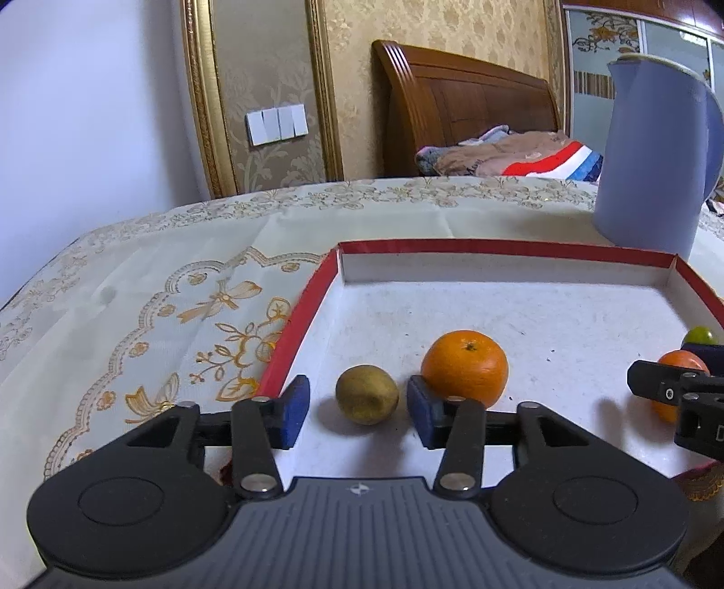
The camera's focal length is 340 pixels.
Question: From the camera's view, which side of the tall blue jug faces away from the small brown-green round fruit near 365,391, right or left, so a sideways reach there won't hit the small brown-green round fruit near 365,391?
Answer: Right.

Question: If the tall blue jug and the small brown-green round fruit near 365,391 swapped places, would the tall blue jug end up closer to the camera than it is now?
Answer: Yes.

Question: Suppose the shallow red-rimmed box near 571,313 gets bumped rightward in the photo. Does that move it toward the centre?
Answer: No.

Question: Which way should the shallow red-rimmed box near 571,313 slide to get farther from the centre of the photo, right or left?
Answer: Right.

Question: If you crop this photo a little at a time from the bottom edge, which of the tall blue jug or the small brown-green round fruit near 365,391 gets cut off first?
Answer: The small brown-green round fruit.

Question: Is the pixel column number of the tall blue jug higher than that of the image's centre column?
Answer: Yes.

